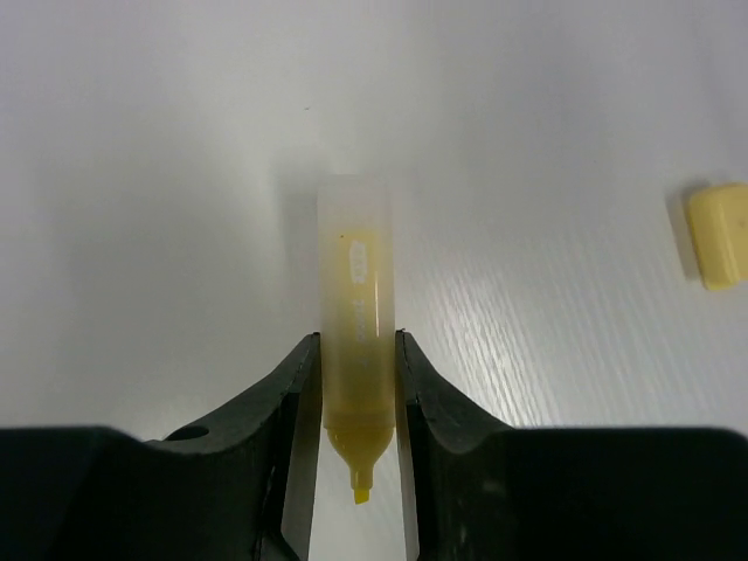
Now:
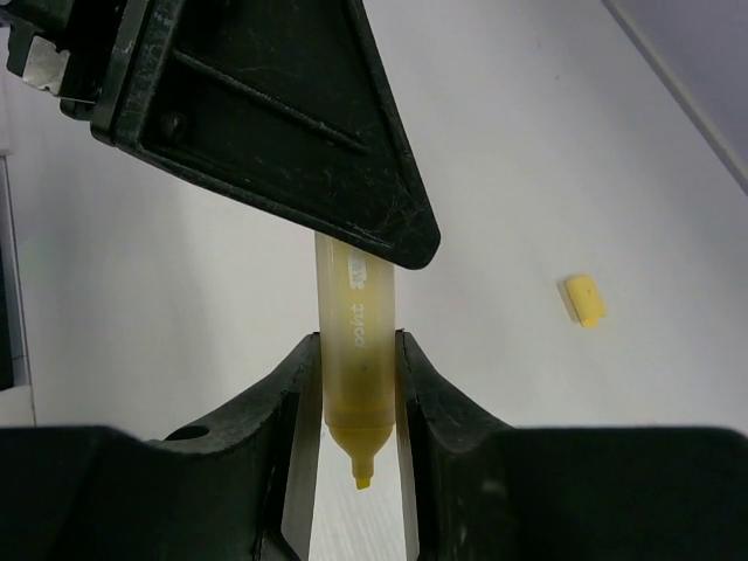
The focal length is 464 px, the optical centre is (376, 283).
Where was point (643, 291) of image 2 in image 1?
out of view
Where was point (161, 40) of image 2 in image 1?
moved
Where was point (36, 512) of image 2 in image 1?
on the gripper
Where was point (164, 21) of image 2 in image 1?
moved
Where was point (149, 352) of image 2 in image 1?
out of view
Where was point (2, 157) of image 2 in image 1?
out of view
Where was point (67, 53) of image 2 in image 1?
moved
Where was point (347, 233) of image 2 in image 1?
moved
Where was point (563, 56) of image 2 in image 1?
out of view
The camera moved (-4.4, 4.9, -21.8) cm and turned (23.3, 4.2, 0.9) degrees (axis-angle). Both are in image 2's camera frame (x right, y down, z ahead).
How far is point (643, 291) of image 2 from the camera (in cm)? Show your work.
Match in image 1: out of view, so can't triangulate
Depth ≈ 42.4 cm
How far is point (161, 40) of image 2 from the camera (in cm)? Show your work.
Match in image 1: it moved, so can't triangulate
Depth ≈ 9.4 cm
